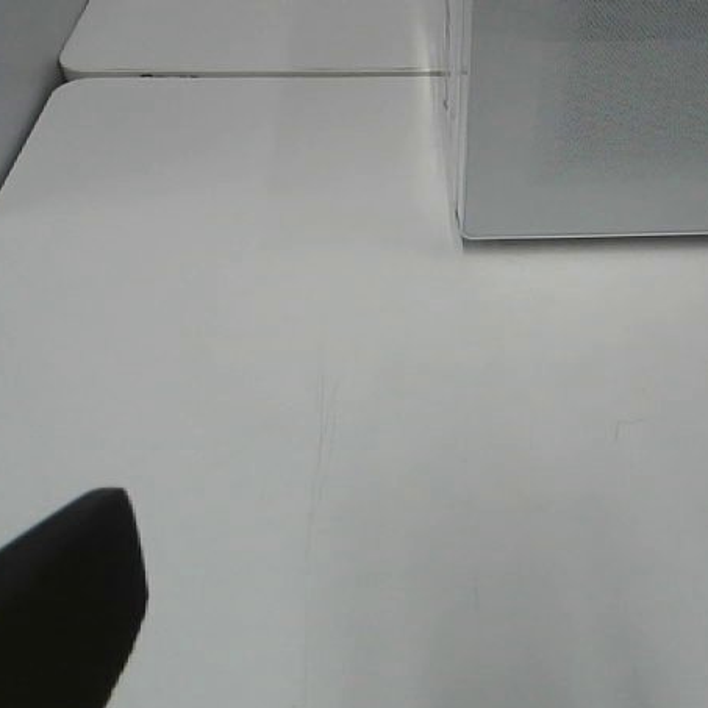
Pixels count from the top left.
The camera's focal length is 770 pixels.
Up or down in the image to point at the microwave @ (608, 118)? Up.
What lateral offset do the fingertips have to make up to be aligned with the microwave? 10.2 centimeters right.
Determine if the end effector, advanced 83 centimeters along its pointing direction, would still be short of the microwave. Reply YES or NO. NO.
